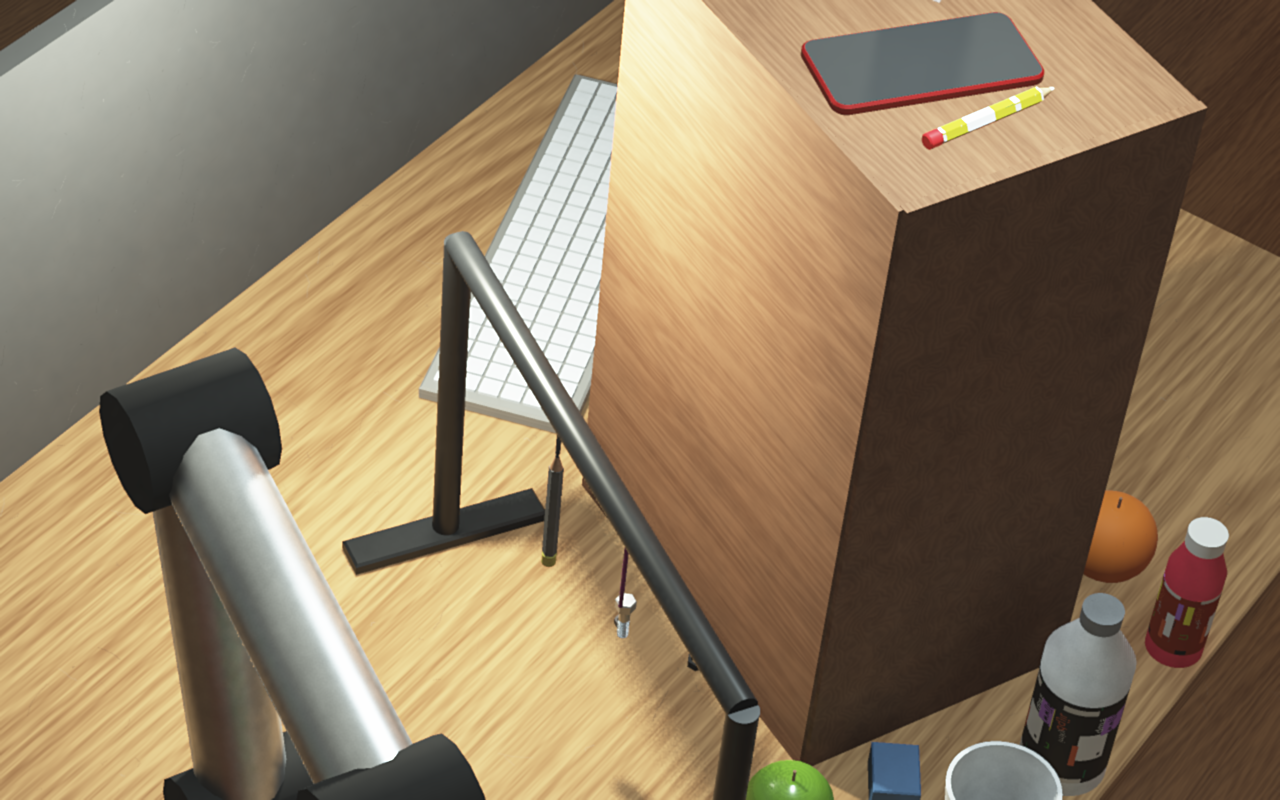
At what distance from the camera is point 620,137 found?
85.41 inches

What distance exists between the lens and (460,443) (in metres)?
2.30

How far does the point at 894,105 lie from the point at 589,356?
2.083 ft

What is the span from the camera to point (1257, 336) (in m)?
2.62

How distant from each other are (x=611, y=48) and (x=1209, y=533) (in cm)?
83.7

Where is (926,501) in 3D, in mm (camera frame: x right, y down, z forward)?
(196, 69, 2091)

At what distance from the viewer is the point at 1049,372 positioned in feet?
6.78

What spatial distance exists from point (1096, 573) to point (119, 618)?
2.459 feet

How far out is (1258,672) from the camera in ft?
11.68

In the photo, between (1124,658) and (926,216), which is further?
(1124,658)

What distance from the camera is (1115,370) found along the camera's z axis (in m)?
2.11

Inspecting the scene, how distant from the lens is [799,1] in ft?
6.58

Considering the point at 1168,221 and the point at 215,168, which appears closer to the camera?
the point at 1168,221

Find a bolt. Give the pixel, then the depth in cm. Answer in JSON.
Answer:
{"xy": [625, 614], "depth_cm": 204.8}

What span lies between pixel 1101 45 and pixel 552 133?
813mm

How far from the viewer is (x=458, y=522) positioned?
7.763 ft

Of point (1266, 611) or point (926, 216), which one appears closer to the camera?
point (926, 216)

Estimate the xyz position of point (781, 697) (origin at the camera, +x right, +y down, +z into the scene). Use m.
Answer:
(0.103, 0.217, 2.233)

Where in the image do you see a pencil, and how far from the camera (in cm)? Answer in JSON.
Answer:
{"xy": [552, 512], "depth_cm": 211.8}
